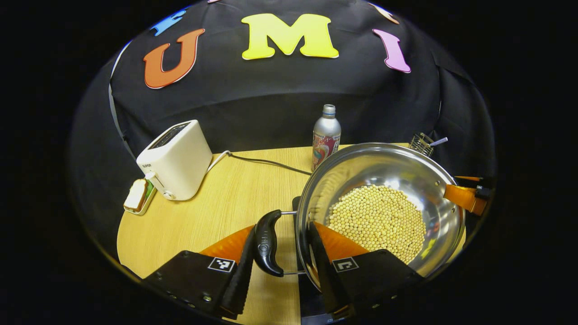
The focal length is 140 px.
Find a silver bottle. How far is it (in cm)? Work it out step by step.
Pixel: (326, 135)
Endpoints: (313, 136), (340, 138)
Size in the image = √((340 - 313)² + (138 - 136)²) = 27 px
Real size ≈ 5.6 cm
Depth = focal length × real size / size in the image = 140 × 5.6 / 27 = 29.0 cm
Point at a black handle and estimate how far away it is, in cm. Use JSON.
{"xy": [267, 242], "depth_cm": 10.2}
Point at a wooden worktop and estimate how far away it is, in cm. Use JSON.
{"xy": [235, 198], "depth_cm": 30.6}
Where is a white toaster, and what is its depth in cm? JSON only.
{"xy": [175, 158], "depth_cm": 24.4}
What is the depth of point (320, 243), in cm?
9.5
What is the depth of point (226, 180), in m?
0.355
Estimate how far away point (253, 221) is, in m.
0.256
